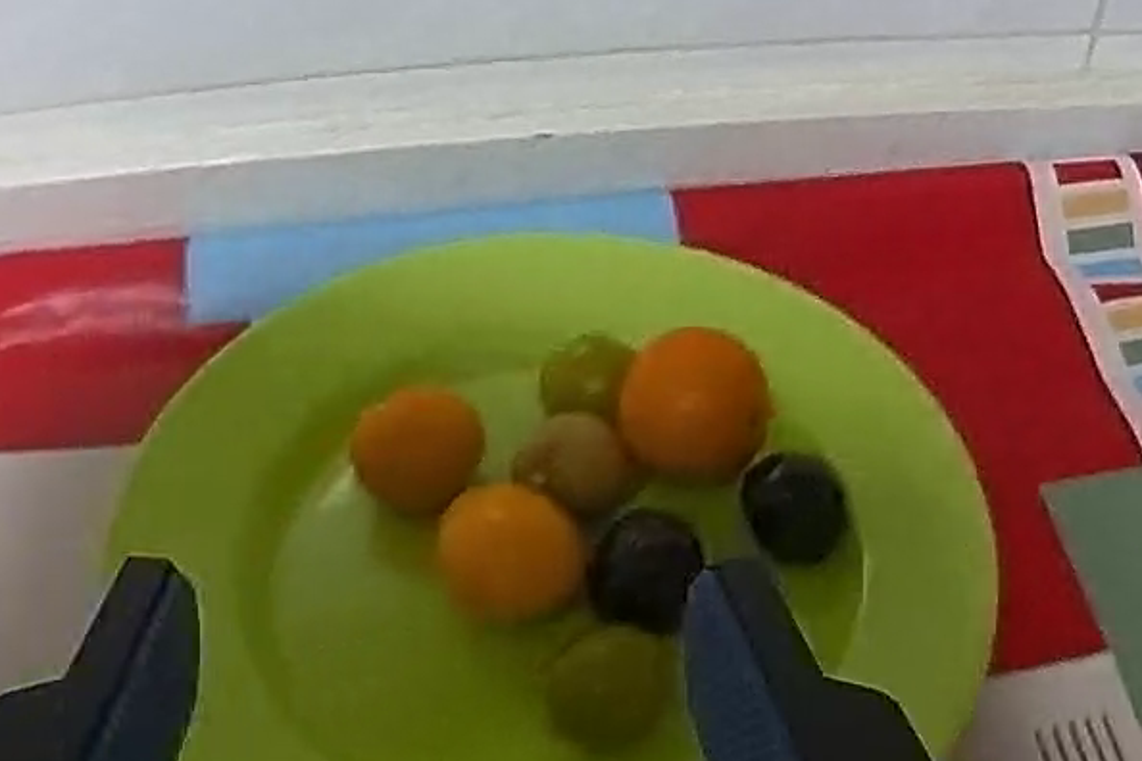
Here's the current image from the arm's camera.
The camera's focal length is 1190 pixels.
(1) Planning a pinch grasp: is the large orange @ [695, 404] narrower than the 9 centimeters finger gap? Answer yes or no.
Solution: yes
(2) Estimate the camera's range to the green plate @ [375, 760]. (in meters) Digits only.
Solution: 0.248
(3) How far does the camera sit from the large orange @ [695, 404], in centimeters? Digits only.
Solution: 28.2
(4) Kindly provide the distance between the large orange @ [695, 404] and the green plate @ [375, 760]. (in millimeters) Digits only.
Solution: 113
